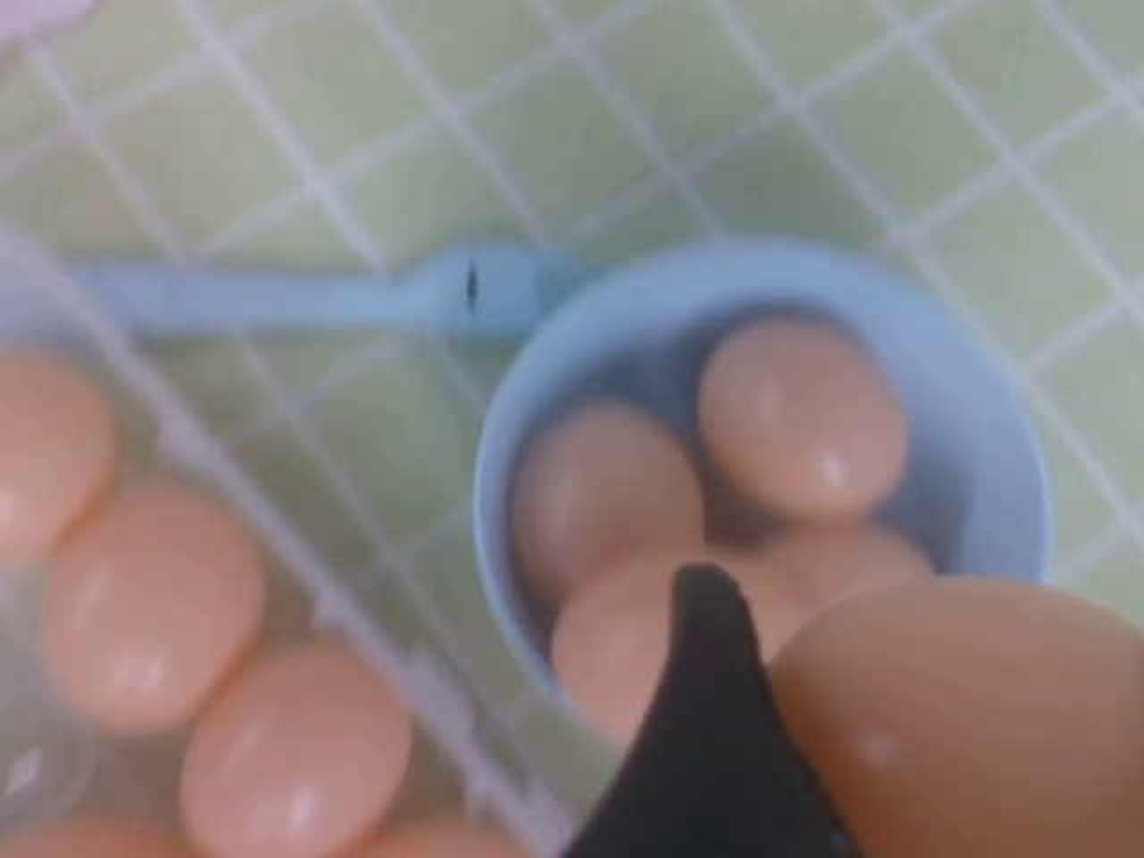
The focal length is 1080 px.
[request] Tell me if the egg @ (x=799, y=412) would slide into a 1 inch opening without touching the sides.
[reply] No
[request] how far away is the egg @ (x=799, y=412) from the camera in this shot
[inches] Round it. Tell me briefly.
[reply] The depth is 9 inches.
